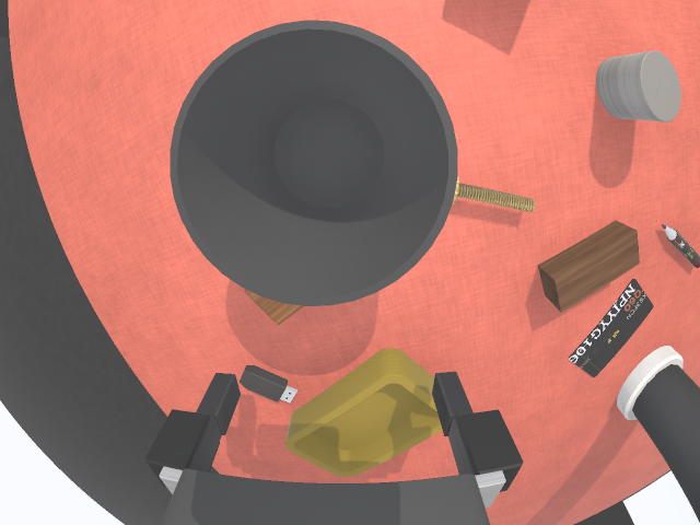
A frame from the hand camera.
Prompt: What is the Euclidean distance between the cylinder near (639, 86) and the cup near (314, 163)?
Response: About 186 millimetres.

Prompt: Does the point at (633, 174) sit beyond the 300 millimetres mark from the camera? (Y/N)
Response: N.

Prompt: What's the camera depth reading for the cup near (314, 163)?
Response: About 165 millimetres.

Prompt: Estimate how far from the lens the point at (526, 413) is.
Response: About 241 millimetres.

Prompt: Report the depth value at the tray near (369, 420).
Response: About 238 millimetres.

